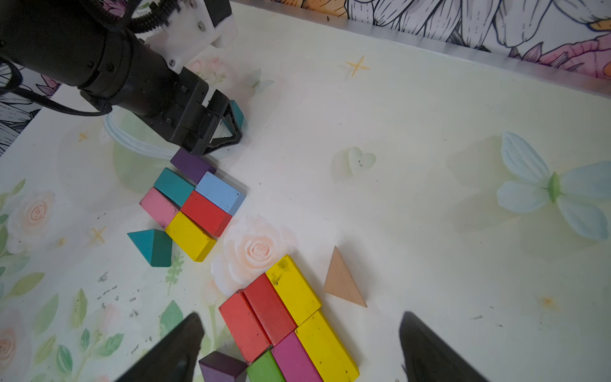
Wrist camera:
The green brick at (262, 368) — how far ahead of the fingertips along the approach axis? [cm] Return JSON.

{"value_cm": 5.2}

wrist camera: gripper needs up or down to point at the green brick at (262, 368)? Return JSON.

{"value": "down"}

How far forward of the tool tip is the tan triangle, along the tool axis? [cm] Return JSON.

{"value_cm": 8.1}

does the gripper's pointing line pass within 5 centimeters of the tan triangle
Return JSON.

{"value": false}

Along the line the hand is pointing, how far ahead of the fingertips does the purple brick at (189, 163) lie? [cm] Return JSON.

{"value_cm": 21.1}

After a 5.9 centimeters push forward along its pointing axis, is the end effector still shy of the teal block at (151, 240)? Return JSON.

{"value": true}

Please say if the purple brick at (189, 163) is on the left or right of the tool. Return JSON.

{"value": "left"}

